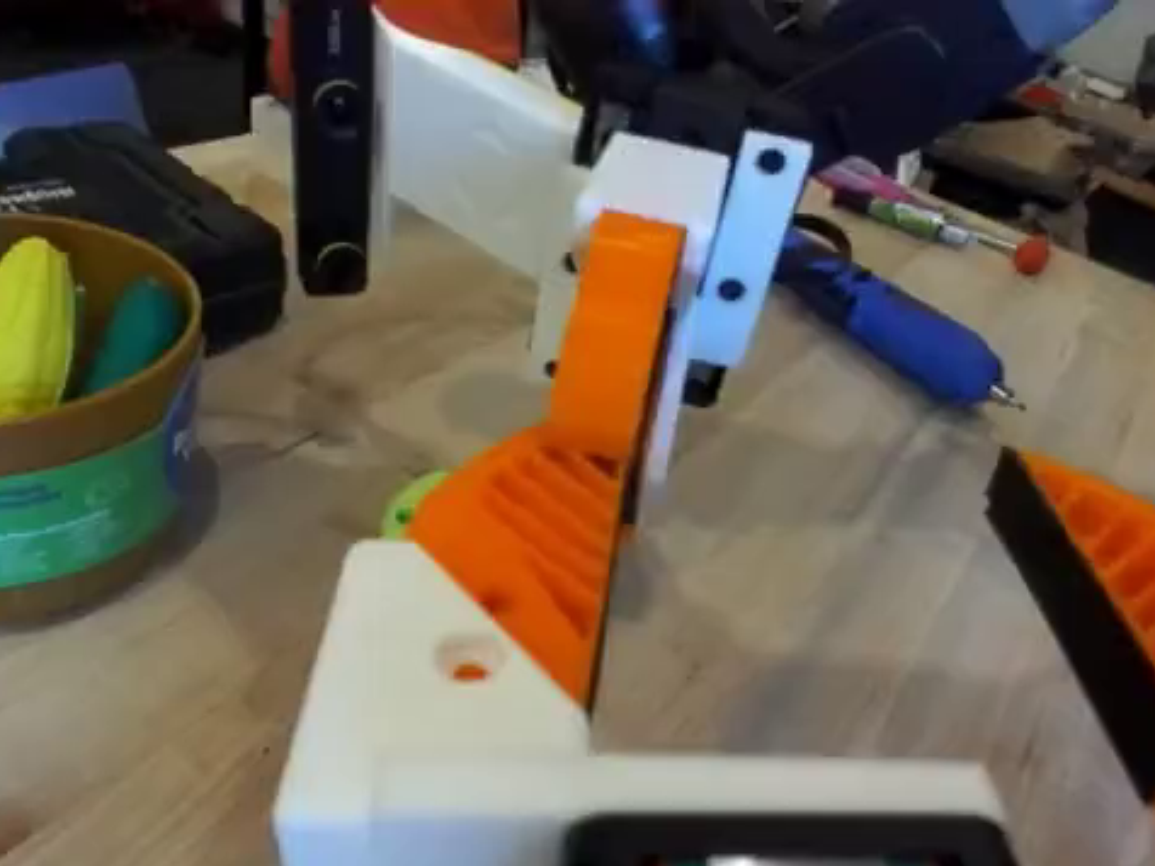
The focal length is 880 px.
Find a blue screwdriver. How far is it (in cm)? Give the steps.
Position in the image: (911, 335)
Opposite edges: (881, 361), (918, 300)
Span in pixels = sqrt((918 - 881)^2 + (361 - 300)^2) = 71 px
Physical span ≈ 4.5 cm
Depth = focal length * physical span / span in pixels = 880 * 4.5 / 71 = 55.8 cm
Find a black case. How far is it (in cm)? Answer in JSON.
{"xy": [90, 171], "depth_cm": 46.2}
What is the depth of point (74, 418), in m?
0.27
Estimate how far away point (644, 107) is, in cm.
24.0
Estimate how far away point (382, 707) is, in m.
0.10
